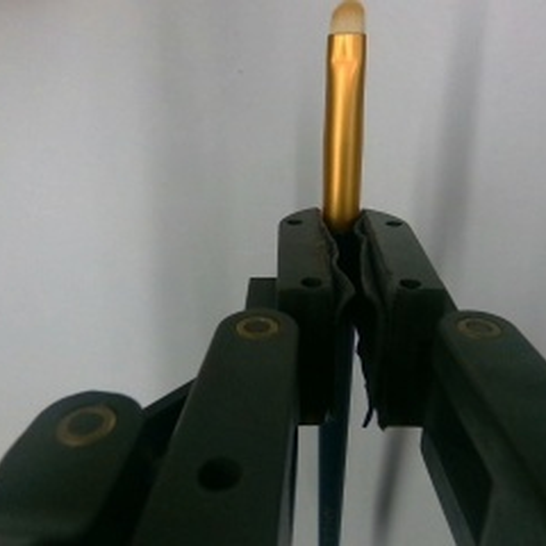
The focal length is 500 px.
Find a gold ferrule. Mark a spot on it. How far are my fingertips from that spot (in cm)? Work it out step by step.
Where the fingertips would meet: pixel (351, 282), depth ≈ 11.2 cm
Gold ferrule: pixel (344, 44), depth ≈ 8.8 cm
Ahead = object depth − fingertip depth = 8.8 − 11.2 = -2.4 cm
Right of the fingertips ≈ -0.3 cm
Down from the fingertips ≈ -4.3 cm
Straight-line distance = √(ahead² + right² + down²) = √((-2.4)² + (-0.3)² + (-4.3)²) = 4.9 cm
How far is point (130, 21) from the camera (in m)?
0.150
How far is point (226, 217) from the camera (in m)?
0.154
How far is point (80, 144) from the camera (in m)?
0.161
